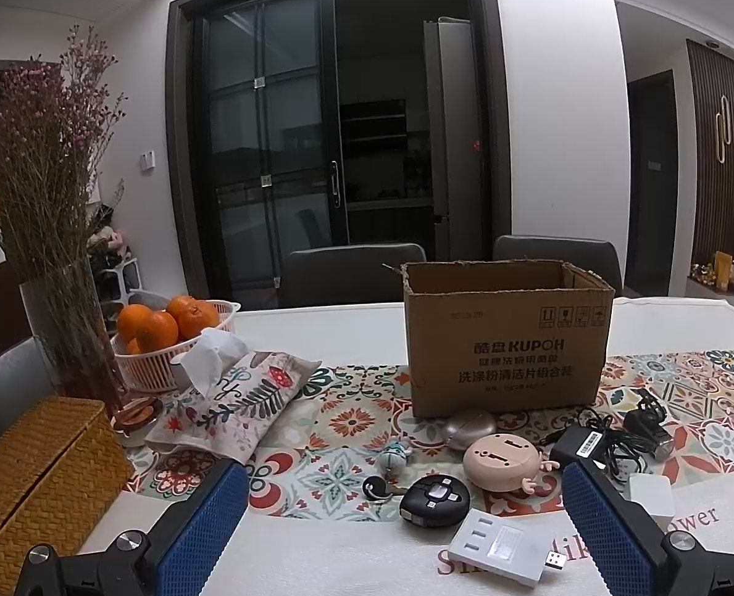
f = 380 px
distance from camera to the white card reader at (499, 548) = 21.8 cm
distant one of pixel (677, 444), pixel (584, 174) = pixel (584, 174)
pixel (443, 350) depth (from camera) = 37.5 cm
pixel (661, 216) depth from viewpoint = 249.4 cm
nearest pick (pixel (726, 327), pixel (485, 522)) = pixel (485, 522)
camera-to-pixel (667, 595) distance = 3.5 cm
